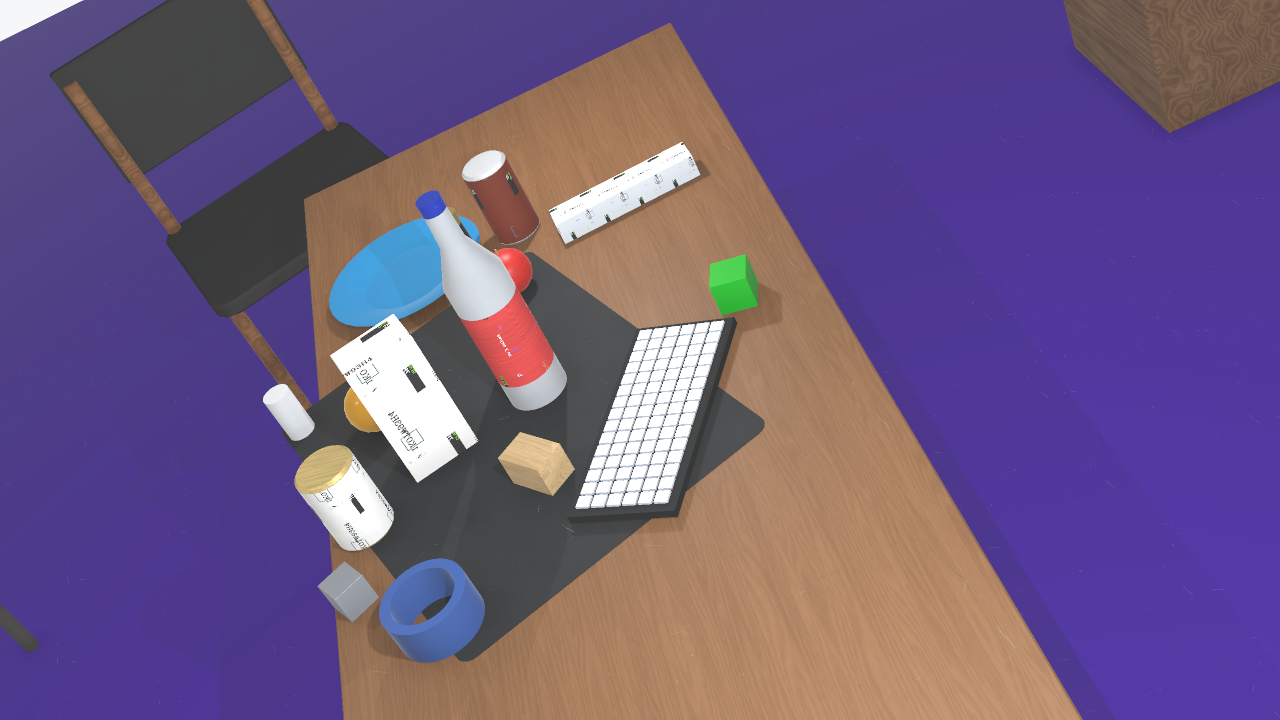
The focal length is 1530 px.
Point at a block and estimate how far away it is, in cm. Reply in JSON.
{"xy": [536, 463], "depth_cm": 170.8}
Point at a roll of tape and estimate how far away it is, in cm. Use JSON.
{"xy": [443, 625], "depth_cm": 157.7}
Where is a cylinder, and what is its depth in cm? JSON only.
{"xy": [288, 412], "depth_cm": 196.9}
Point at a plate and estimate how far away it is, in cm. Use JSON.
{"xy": [392, 276], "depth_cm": 220.4}
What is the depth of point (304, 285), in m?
3.669
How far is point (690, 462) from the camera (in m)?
1.662
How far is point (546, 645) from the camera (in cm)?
155.9
